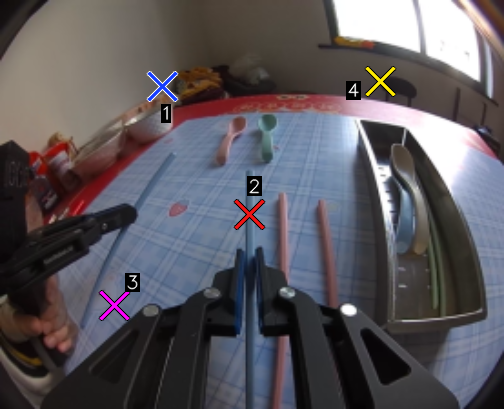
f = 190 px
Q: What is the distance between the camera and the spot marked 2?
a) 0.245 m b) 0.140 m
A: b
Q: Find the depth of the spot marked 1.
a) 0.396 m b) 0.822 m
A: b
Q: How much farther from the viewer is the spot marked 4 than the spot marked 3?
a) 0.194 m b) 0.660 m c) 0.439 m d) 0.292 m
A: b
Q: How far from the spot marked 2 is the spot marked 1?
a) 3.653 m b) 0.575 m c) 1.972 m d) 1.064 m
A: d
